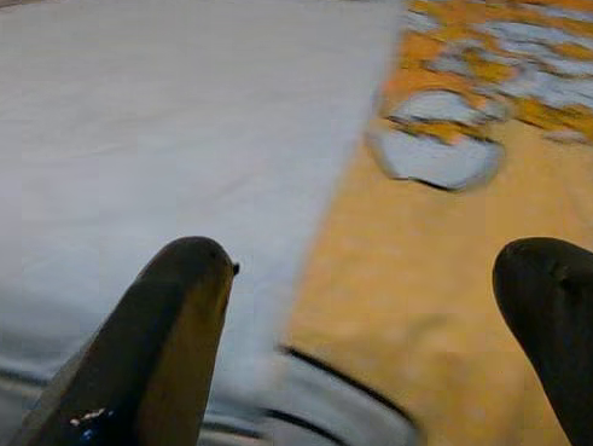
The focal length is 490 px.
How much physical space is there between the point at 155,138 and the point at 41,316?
23.6 centimetres

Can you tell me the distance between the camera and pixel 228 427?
0.340 metres

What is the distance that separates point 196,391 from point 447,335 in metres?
0.262

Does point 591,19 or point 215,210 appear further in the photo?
point 591,19

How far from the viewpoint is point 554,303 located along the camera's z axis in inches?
3.11

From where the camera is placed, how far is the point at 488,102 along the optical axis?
1.894 ft

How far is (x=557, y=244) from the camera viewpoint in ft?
0.282

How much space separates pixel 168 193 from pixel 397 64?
0.441 meters

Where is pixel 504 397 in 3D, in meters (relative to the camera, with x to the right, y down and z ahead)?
(0.126, 0.105, 0.290)

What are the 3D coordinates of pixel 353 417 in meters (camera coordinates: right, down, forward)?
(0.035, 0.119, 0.301)

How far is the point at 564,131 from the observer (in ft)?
1.712

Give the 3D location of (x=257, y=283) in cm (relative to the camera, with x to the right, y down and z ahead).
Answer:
(-2.8, 4.5, 36.8)

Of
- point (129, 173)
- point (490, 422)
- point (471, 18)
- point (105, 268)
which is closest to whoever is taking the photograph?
point (490, 422)

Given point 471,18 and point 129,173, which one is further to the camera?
point 471,18

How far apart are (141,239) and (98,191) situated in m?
0.089

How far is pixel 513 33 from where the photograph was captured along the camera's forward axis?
895 mm

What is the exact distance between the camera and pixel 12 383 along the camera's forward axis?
382 mm

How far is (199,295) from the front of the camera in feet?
0.271

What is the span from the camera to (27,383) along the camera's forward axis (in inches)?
14.92

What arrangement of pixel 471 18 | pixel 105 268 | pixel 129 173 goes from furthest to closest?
pixel 471 18
pixel 129 173
pixel 105 268

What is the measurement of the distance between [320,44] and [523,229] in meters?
0.580

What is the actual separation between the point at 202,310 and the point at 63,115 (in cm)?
59.0

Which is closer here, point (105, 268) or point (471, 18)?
point (105, 268)
